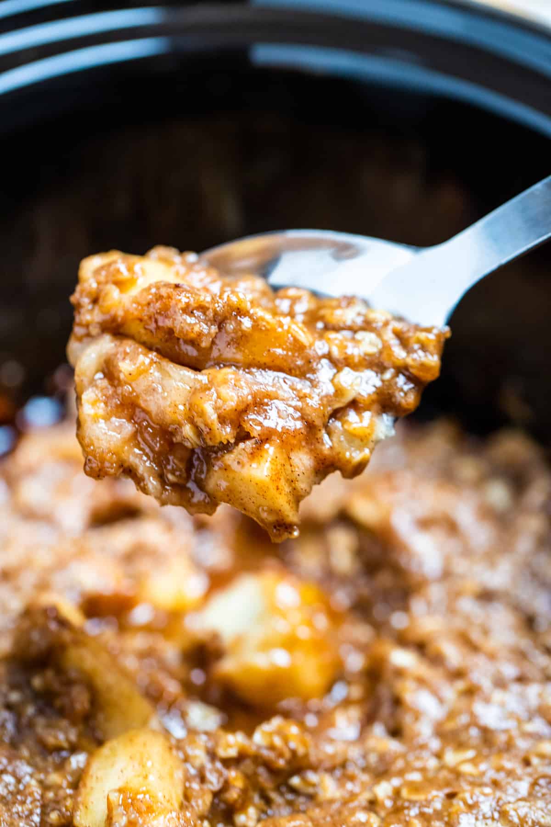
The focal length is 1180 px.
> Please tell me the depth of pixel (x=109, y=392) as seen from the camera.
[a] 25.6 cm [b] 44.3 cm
[a]
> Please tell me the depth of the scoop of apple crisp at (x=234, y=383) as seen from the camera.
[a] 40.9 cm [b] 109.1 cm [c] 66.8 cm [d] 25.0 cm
[d]
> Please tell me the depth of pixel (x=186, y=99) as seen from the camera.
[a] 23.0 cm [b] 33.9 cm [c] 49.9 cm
[b]
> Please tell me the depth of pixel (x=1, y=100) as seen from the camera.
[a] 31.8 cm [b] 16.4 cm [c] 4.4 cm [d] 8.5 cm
[a]
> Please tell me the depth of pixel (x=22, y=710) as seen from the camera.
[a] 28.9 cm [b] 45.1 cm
[a]
